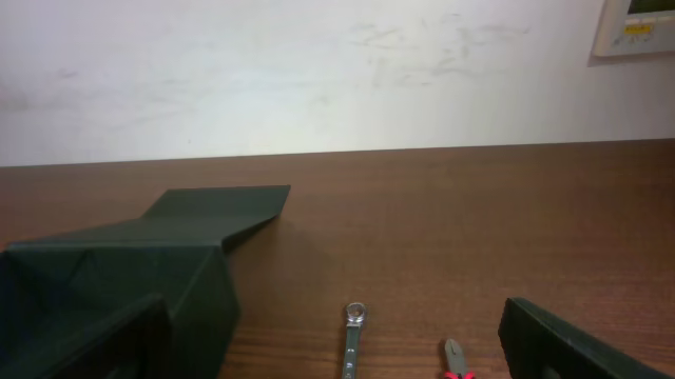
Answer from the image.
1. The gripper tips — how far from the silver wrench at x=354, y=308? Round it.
About 10 inches.
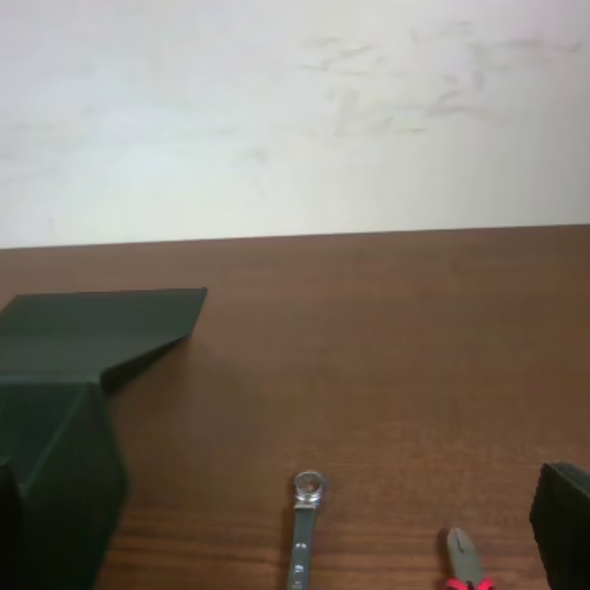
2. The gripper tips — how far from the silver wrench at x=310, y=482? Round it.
About 10 inches.
